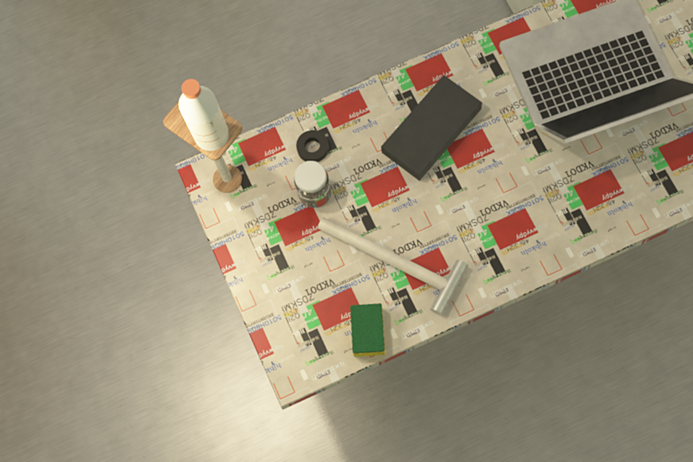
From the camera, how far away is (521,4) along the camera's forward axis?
314.6 centimetres

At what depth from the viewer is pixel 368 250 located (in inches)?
88.28

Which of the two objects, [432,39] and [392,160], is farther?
[432,39]

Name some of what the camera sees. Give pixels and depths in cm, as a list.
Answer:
- hammer [403,264]: 222.6 cm
- laptop [593,71]: 234.0 cm

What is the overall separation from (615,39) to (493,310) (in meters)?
0.622

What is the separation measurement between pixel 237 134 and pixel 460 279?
1.685ft

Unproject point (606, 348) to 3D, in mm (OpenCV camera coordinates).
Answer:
(663, 299, 2941)

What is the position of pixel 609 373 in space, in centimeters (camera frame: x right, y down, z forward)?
(66.5, 36.0, 292.0)

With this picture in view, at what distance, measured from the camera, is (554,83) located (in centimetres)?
233.7

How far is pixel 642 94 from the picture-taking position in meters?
2.271

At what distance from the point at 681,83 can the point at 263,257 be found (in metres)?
0.884

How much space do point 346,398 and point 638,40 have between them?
116.9cm

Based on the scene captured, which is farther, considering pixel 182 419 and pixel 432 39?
pixel 432 39

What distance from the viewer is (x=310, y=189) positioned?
2209 mm

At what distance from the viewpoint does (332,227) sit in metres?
2.259

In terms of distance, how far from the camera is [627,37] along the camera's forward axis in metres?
2.358

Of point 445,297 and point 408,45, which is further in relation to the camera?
point 408,45

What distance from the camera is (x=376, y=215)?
2287mm
